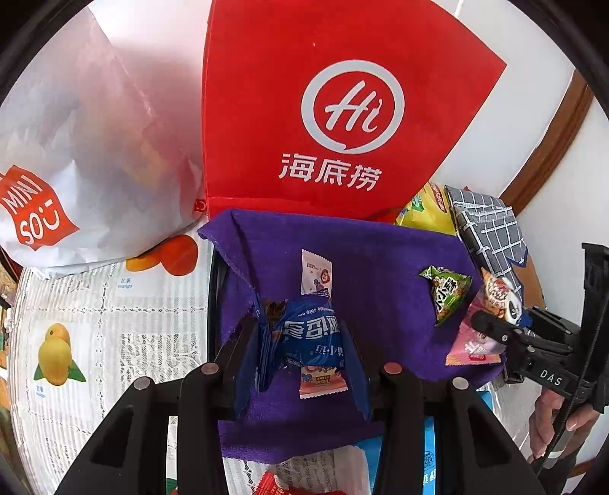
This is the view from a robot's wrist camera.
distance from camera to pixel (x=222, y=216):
8 in
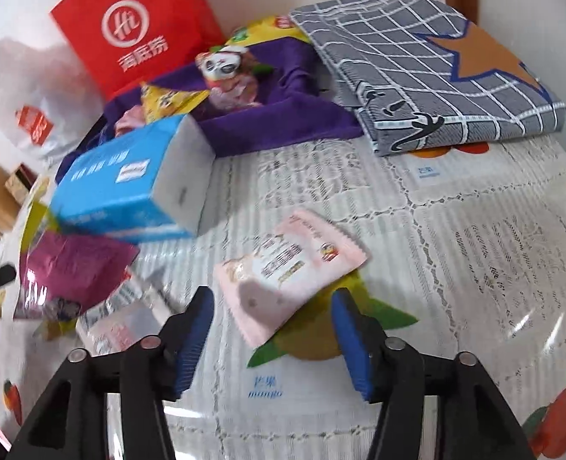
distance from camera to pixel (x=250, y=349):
5 in
